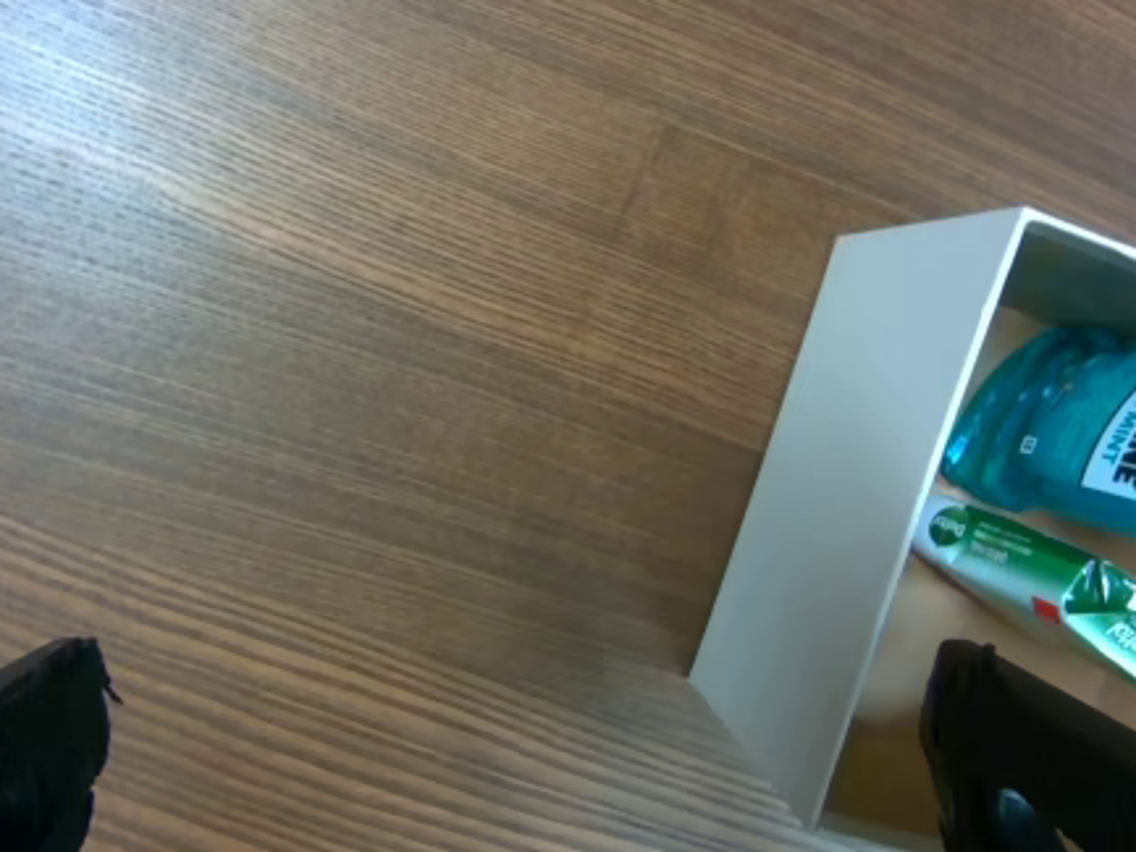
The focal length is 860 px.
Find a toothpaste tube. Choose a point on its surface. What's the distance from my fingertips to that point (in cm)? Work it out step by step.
Where the fingertips would meet: at (511, 683), depth: about 9.5 cm
Toothpaste tube: at (1048, 580), depth: about 26.0 cm
Forward = object depth - fingertip depth = 26.0 - 9.5 = 16.5 cm
Right of the fingertips: about 16.4 cm
Down from the fingertips: about 2.8 cm
Distance = sqrt(forward^2 + right^2 + down^2) = sqrt(16.5^2 + 16.4^2 + 2.8^2) = 23.4 cm
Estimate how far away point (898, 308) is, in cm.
26.9
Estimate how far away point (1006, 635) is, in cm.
35.2
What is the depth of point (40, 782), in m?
0.083
